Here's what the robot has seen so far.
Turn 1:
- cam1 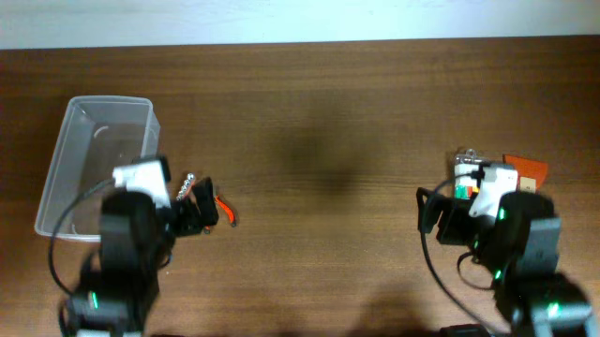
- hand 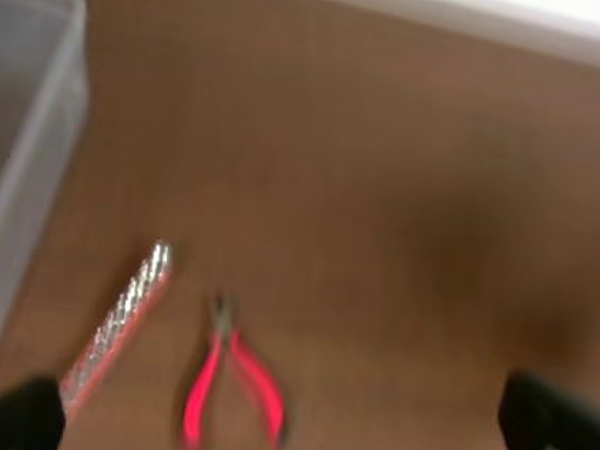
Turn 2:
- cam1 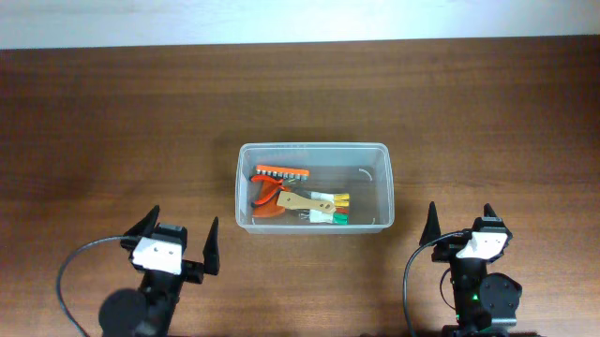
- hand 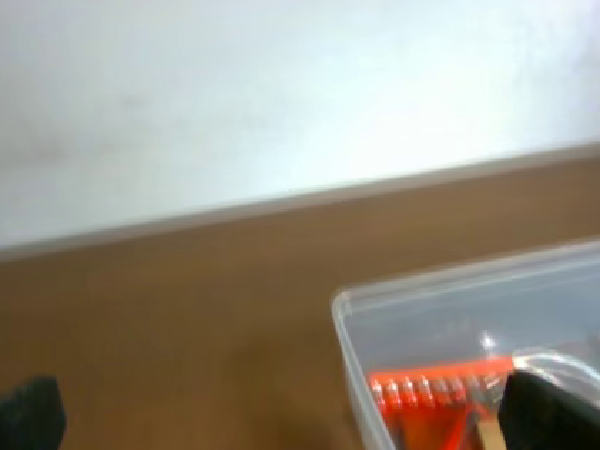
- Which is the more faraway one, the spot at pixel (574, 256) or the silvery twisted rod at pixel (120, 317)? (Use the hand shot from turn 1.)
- the spot at pixel (574, 256)
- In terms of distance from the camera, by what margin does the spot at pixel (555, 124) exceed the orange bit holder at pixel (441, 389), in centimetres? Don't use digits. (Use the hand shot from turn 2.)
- forty centimetres
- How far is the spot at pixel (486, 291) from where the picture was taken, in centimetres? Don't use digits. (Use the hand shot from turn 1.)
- forty-one centimetres
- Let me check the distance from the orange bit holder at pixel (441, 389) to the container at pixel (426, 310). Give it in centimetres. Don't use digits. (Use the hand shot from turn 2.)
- six centimetres
